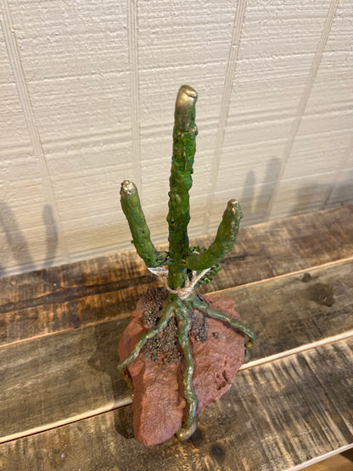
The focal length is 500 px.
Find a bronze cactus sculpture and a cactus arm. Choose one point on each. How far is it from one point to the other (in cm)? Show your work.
Bronze cactus sculpture: at (182, 253), depth ≈ 46.4 cm
Cactus arm: at (181, 183), depth ≈ 40.3 cm
Offset across the image ≈ 5.8 cm
Depth offset = 46.4 − 40.3 = 6.1 cm
Straight-line distance = √(offset across the image² + depth offset²) = √(5.8² + 6.1²) = 8.4 cm
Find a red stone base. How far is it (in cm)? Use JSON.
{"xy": [169, 378], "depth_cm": 48.3}
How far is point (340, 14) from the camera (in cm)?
57.0
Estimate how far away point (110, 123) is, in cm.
58.2
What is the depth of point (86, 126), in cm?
57.5
